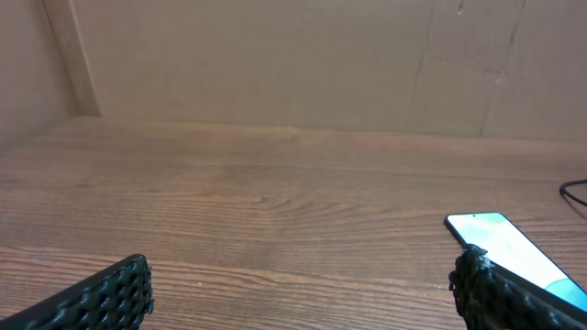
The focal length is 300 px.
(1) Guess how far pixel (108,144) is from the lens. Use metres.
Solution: Roughly 0.552 metres from the viewpoint.
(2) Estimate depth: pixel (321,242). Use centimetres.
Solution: It's about 33.9 centimetres away.
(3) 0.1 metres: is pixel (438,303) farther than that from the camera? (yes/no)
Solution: yes
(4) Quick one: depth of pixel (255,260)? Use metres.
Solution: 0.316 metres.
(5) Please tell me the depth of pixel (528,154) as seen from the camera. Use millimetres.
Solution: Its depth is about 528 millimetres.
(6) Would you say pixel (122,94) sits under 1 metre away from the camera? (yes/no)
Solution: yes
